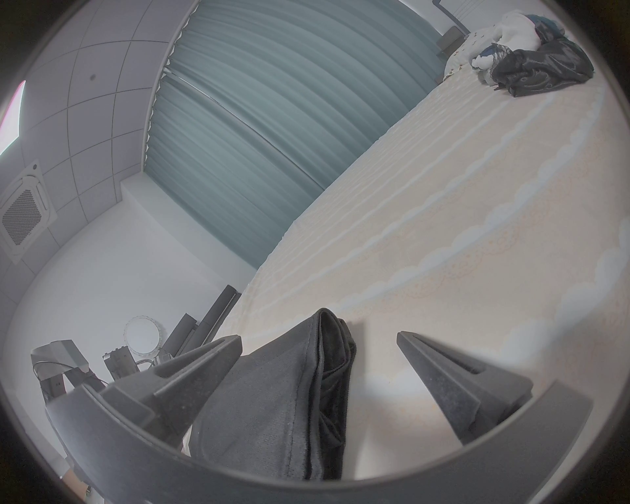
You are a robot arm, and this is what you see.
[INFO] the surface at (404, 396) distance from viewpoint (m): 0.06
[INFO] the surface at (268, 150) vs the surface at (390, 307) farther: surface at (268, 150)
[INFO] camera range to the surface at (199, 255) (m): 2.03
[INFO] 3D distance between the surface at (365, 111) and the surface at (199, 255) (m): 2.45
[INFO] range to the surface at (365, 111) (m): 1.05
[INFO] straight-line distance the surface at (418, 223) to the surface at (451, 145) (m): 0.16
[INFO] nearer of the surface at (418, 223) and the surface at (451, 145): surface at (418, 223)
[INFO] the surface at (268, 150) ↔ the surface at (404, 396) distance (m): 1.76
